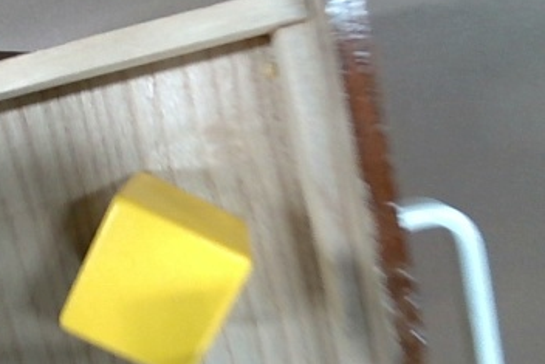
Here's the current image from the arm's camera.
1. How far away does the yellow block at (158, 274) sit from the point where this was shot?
176 mm
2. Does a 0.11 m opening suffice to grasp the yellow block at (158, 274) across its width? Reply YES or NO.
YES
